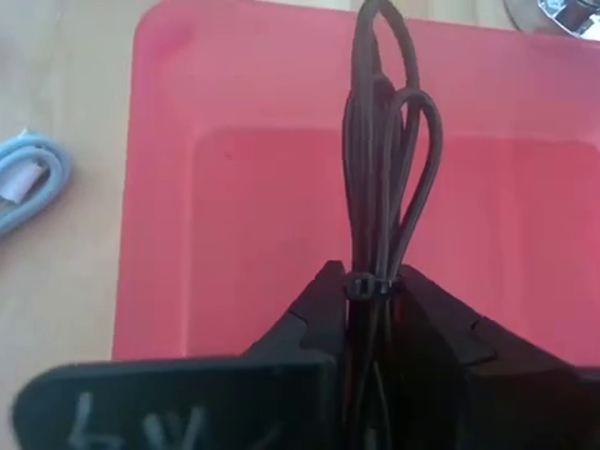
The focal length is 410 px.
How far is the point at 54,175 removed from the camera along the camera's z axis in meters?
0.171

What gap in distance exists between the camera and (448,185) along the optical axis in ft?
0.666

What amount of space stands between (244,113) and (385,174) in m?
0.106

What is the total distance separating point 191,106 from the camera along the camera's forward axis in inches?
6.94

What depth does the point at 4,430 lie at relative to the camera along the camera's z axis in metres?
0.037

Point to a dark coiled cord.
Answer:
(379, 139)

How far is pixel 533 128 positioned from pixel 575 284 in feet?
0.282

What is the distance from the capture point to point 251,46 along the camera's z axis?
5.85 inches

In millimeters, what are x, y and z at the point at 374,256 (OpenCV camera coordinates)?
(18, 8, 97)

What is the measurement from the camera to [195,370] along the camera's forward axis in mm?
35

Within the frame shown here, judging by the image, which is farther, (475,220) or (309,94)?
(475,220)

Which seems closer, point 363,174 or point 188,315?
point 363,174

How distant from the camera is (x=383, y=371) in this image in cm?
8.9

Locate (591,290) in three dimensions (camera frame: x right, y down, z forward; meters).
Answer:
(0.151, 0.034, 0.197)

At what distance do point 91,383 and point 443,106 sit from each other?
7.52 inches

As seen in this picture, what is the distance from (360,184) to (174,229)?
0.330 ft

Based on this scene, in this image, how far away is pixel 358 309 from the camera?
0.090 meters

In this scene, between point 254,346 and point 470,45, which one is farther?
point 470,45
